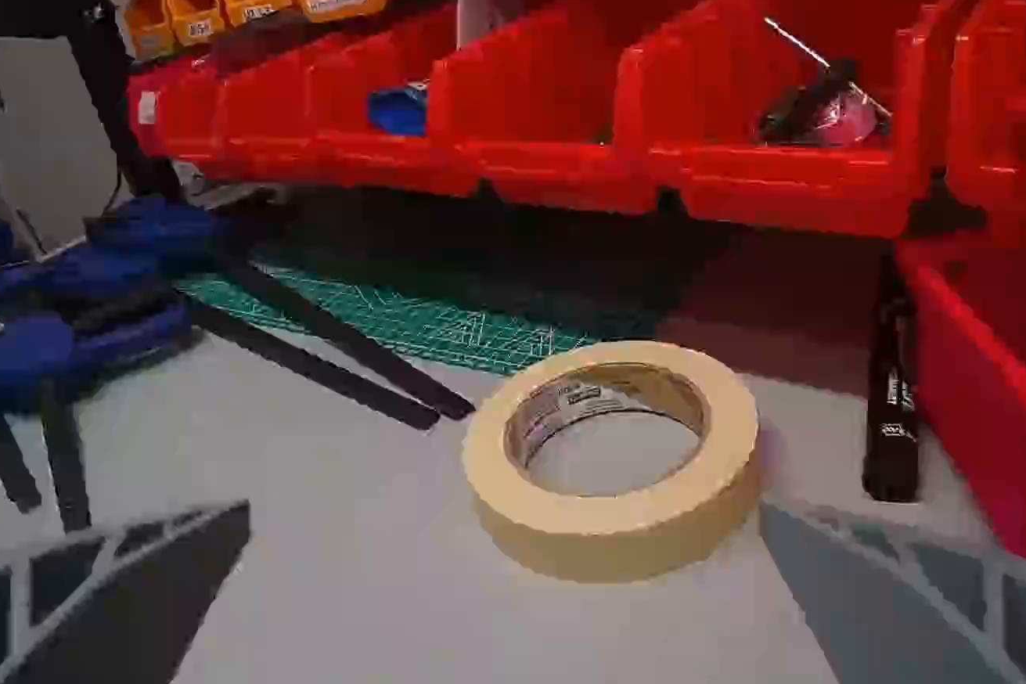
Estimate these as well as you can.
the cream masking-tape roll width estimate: 109 millimeters
